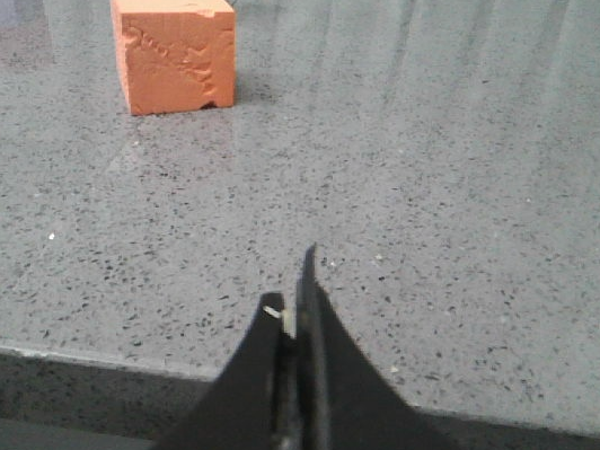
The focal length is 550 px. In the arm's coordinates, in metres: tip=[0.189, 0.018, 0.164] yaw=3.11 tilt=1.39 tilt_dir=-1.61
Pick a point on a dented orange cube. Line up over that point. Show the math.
Dented orange cube: pixel (173, 49)
Where the gripper would land: below the picture
Gap right in the picture ~ -0.066 m
Gap up in the picture ~ 0.223 m
Picture right, in the arm's axes = (cos(yaw), sin(yaw)) = (cos(3.11), sin(3.11)) = (-1.000, 0.032)
Picture up, in the arm's axes = (-sin(yaw), cos(yaw)) = (-0.032, -1.000)
Move = gap right * picture right + gap up * picture up = -0.066 * (-1.000, 0.032) + 0.223 * (-0.032, -1.000) = (0.059, -0.225) m
Target = tip + move = (0.189, 0.018) + (0.059, -0.225) = (0.248, -0.207) m
Distance to move = sqrt(0.059**2 + (-0.225)**2) = 0.233 m
Lined up before the move (within 0.02 m)? 0.233 >= 0.02, so no
